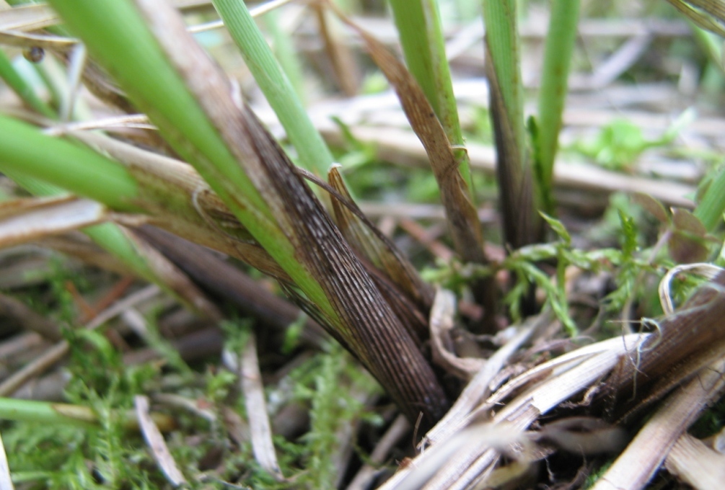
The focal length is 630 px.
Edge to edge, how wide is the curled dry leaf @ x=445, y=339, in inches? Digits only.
0.1
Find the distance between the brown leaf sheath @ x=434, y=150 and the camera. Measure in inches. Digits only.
3.4
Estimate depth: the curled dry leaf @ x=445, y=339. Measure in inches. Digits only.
3.8
